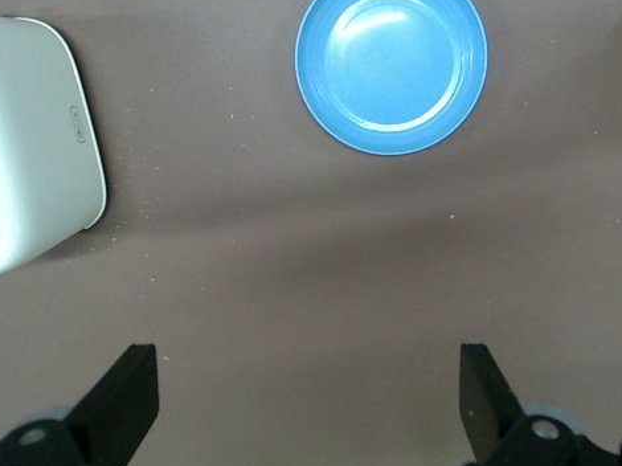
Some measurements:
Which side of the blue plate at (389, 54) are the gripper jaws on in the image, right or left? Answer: Left
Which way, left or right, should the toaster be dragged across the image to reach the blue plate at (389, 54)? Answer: Right
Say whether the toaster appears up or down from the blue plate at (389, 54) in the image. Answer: Down
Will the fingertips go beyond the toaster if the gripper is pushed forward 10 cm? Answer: No
